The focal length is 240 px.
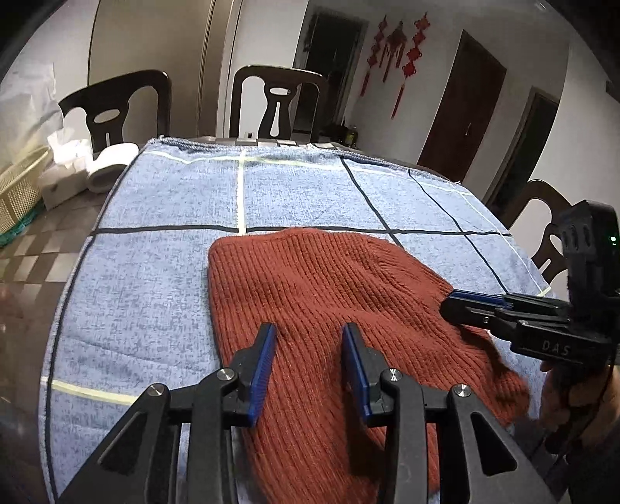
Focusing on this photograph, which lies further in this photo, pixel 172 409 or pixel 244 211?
pixel 244 211

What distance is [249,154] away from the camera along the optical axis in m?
0.328

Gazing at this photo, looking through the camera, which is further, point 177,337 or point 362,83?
point 362,83

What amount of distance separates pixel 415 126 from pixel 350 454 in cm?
261.7

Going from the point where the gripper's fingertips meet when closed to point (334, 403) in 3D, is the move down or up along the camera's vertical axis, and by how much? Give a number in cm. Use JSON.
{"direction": "down", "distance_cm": 3.1}

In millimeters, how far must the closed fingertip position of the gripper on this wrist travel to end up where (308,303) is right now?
16

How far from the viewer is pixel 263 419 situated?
9.1 cm

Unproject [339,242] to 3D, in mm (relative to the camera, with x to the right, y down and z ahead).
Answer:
(26, -18, 188)

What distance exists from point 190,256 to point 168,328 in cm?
6.8

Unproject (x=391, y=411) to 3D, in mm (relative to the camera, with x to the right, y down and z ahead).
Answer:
(28, 48, 64)

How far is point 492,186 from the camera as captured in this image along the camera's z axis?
208.2cm

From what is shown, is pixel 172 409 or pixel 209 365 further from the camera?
pixel 209 365

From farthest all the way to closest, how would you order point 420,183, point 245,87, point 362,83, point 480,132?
point 362,83 > point 480,132 > point 245,87 > point 420,183

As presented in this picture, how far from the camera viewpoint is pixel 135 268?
159 mm

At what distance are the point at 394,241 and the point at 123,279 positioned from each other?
27.0cm

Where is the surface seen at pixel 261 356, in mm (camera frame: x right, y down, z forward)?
(-18, 37, 91)

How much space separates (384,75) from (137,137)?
2815mm

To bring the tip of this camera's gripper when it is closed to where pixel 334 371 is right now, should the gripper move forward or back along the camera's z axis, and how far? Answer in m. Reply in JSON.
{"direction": "back", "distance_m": 0.019}

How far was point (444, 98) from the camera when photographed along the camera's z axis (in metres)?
1.583

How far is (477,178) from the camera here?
7.331ft

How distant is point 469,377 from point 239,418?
0.465ft

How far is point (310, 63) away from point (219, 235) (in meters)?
3.495

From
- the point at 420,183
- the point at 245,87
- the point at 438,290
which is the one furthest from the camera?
the point at 245,87

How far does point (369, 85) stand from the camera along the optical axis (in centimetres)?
237.3

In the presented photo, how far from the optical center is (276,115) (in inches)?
34.62

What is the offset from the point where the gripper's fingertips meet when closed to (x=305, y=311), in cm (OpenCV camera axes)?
(0.0, -0.9, 0.4)

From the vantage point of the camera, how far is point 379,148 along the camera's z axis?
2.470 meters
